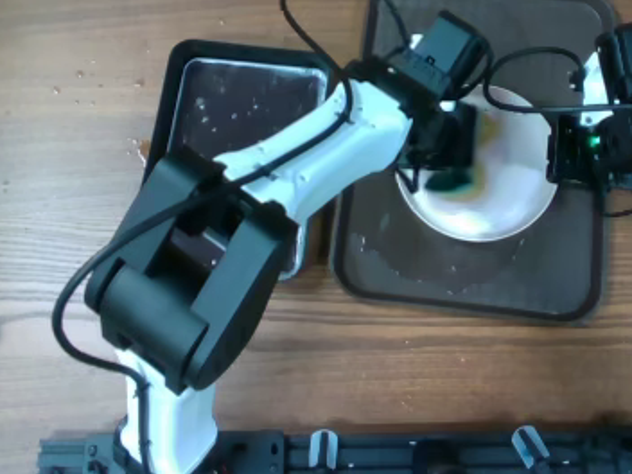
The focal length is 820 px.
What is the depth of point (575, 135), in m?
0.821
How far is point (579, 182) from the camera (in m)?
0.819
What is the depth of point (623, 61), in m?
0.739
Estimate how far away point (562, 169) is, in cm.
80.9
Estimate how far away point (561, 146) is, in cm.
81.4
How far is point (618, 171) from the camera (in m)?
0.783
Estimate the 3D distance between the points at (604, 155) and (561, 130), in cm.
5.6
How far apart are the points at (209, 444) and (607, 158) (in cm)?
43.8
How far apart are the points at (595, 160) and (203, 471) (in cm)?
45.5
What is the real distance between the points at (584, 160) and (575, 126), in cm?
3.6
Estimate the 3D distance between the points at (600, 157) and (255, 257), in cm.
42.6
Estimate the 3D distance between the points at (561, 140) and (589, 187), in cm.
6.0
